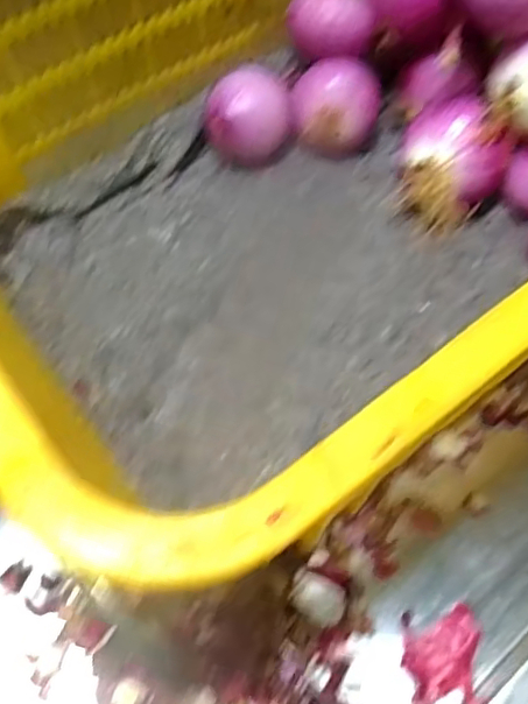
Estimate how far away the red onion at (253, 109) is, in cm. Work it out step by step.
Edges: (247, 64), (247, 167)
Real span ~ 9.3 cm
Span in the image = 167 - 64 = 103 px
Focal length ~ 690 px
Distance from the camera = focal length * real span / span in the image = 690 * 9.3 / 103 = 62.3 cm
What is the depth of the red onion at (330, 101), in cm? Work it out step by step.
Edges: (336, 57), (336, 157)
Real span ~ 9.2 cm
Span in the image = 157 - 57 = 100 px
Distance from the camera = focal length * real span / span in the image = 690 * 9.2 / 100 = 63.5 cm
